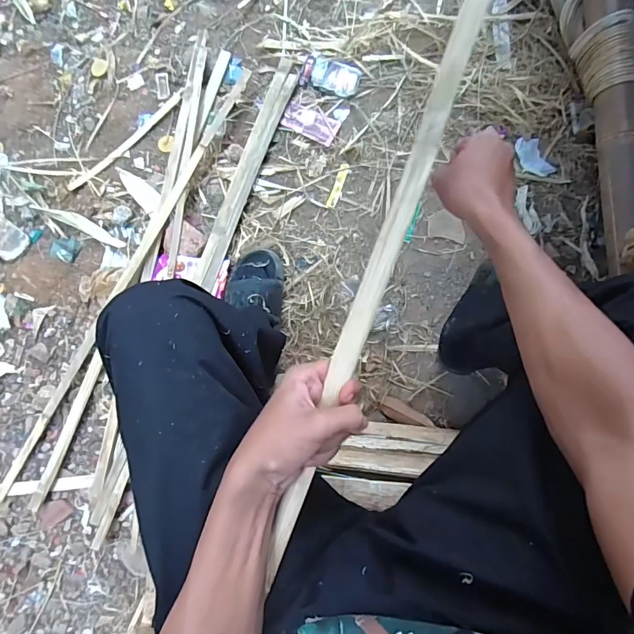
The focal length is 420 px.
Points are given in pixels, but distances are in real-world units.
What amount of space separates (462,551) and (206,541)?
211 mm

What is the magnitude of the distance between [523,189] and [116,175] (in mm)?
819

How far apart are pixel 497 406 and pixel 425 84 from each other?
2.285ft

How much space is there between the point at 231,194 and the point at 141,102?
0.287 m

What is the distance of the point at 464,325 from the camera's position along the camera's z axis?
2.183 ft

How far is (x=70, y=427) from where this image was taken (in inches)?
32.61

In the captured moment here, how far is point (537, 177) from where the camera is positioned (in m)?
0.819

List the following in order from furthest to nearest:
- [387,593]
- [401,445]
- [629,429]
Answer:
1. [401,445]
2. [387,593]
3. [629,429]

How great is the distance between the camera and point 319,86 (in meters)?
0.861

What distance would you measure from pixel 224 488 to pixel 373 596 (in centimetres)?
15.9

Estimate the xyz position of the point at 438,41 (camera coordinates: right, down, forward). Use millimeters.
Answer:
(242, -546, 842)

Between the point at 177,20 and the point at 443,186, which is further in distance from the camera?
the point at 177,20

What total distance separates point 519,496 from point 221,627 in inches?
10.13

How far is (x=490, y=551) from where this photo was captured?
347 mm

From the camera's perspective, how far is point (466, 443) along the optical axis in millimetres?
418

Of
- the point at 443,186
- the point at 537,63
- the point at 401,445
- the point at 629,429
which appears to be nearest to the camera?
the point at 629,429

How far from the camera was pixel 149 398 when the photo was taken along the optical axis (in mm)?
349

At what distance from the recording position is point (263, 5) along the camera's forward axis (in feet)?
2.891

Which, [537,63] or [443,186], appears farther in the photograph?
[537,63]

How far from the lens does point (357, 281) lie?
2.740 ft

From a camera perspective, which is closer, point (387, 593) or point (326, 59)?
point (387, 593)

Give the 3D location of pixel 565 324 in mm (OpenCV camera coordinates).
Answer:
(190, 5, 324)

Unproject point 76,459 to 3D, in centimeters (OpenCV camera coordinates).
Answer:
(-47.6, 28.3, 84.0)
